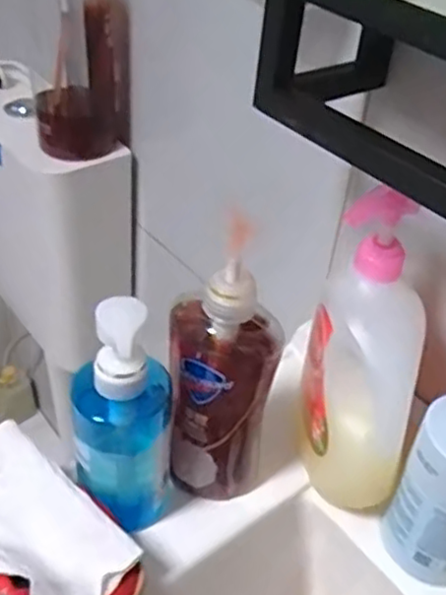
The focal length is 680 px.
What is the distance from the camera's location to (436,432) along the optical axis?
1.517ft

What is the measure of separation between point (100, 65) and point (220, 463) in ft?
1.544

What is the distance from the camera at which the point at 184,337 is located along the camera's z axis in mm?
480

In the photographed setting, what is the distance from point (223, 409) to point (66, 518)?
0.129 metres

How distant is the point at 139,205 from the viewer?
35.04 inches

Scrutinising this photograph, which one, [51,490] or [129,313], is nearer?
[129,313]

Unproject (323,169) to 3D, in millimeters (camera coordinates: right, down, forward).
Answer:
(145, -185, 970)

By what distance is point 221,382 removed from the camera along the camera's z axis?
18.57 inches

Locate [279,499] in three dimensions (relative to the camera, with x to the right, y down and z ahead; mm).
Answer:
(45, 162, 553)

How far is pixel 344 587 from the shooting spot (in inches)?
22.01

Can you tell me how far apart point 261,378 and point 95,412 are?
0.116 meters

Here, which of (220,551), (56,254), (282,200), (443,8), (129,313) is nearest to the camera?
(443,8)

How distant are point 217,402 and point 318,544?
17.2 centimetres

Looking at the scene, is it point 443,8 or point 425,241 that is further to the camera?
point 425,241

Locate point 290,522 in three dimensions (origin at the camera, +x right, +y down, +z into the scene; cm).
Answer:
(5.5, 18.2, 55.9)

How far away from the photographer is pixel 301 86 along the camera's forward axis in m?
0.469

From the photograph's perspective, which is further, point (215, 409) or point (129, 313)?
point (215, 409)

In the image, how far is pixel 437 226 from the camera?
519 millimetres

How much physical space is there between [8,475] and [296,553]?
0.241 meters

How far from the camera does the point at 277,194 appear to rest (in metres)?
0.970

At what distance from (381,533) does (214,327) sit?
227mm

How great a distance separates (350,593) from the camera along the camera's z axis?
565mm

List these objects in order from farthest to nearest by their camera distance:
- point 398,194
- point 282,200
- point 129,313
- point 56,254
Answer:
1. point 56,254
2. point 282,200
3. point 398,194
4. point 129,313
